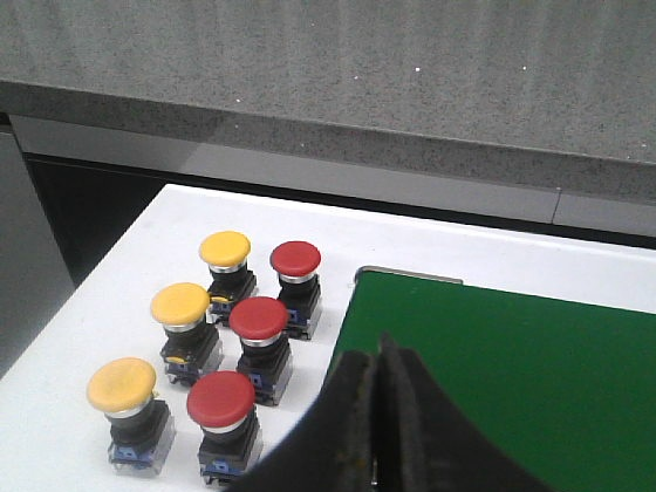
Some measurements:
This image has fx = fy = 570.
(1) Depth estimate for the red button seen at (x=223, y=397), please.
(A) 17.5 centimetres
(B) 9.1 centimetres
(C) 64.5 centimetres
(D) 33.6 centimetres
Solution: (D) 33.6 centimetres
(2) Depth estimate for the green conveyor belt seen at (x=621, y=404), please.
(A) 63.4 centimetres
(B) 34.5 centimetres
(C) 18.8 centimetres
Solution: (B) 34.5 centimetres
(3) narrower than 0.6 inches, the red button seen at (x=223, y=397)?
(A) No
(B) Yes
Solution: (A) No
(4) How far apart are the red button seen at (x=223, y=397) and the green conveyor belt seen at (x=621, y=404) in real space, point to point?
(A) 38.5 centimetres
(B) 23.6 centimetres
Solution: (B) 23.6 centimetres
